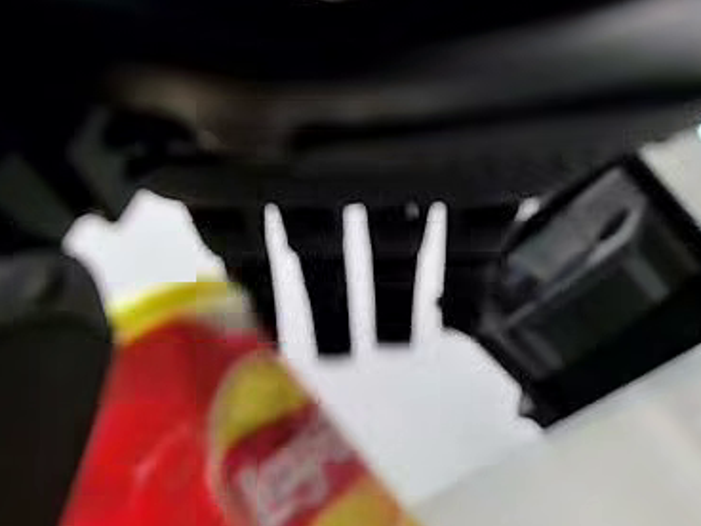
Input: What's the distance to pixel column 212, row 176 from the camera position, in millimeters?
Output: approx. 80 mm
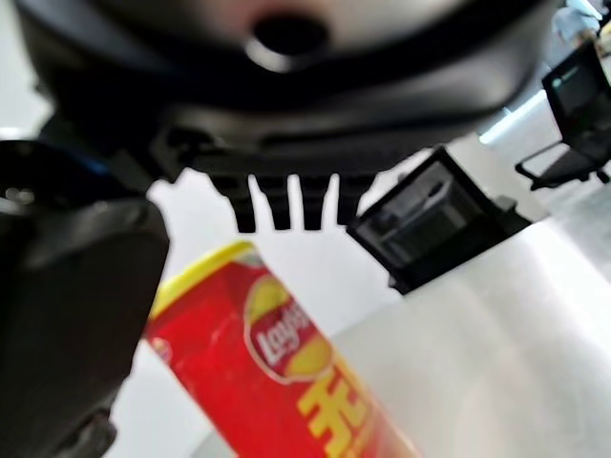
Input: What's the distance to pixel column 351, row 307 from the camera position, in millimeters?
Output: approx. 1189 mm
